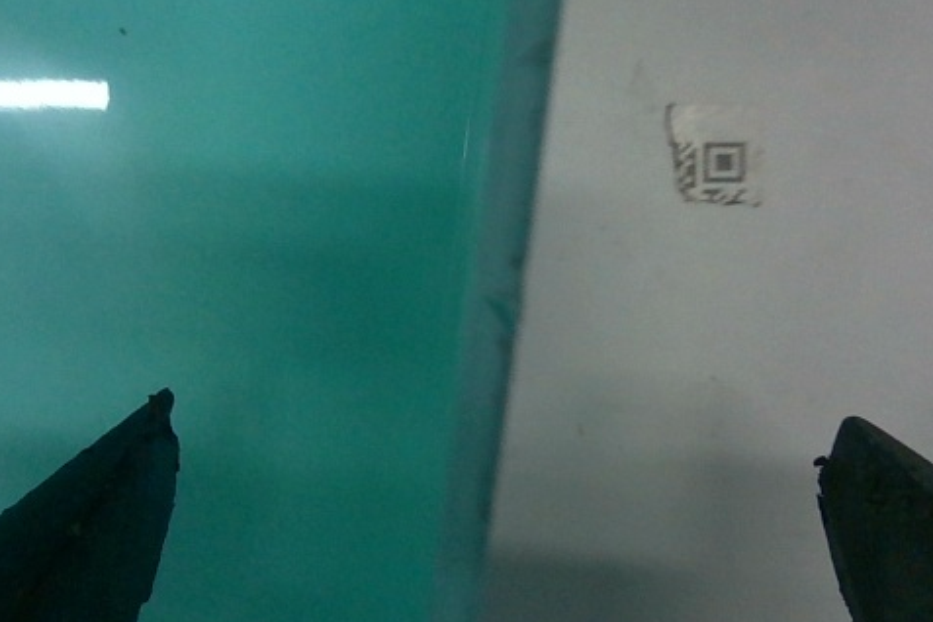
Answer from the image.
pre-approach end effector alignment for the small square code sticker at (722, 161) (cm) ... right: 5, then up: 1
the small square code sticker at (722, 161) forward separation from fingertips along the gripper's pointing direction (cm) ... 6
